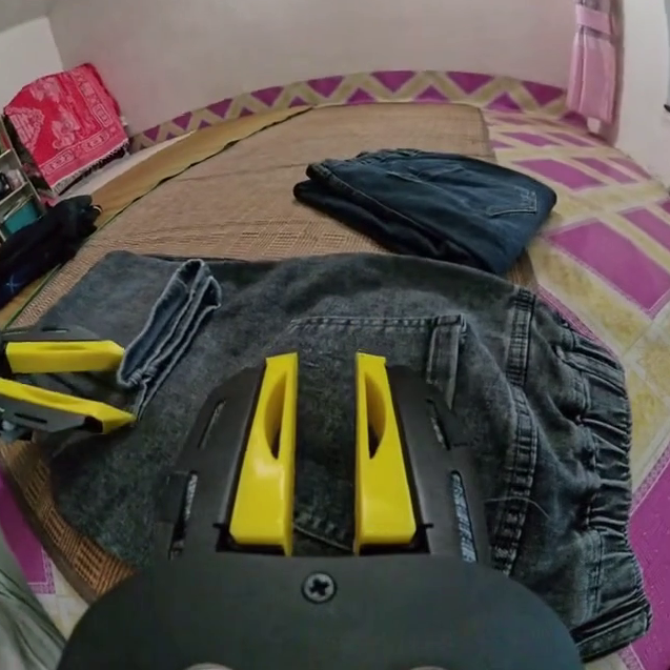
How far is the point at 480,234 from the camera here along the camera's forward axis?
310 mm

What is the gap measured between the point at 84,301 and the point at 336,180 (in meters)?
0.492

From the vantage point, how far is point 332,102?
1591mm

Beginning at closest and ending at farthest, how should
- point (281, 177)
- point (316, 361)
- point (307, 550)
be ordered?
1. point (307, 550)
2. point (316, 361)
3. point (281, 177)

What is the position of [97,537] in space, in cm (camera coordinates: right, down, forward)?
(-20.0, 16.6, 15.8)

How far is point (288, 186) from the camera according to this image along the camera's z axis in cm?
58.6

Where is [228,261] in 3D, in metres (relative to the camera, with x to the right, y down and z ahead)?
(-0.141, -0.099, 0.371)

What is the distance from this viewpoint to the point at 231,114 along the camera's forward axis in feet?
5.945

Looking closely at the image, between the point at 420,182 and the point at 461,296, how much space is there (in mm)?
240

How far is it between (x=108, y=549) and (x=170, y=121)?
9.818 ft

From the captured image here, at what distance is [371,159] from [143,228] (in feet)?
1.746

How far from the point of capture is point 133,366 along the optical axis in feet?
0.883

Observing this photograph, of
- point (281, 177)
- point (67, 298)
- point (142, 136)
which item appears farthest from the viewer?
point (142, 136)

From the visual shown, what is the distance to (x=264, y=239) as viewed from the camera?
1.446ft

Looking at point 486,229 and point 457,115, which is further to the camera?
point 457,115

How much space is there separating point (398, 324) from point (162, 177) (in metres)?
1.114

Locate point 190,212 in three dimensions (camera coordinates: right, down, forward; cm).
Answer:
(-32.0, -27.8, 58.6)

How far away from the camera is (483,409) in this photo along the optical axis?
6.59 inches

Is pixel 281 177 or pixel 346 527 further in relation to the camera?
pixel 281 177

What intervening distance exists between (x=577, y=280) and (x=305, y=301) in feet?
1.152

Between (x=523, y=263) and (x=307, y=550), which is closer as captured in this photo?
(x=307, y=550)

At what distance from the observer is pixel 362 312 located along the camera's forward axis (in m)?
0.271

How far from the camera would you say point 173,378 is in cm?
27.3
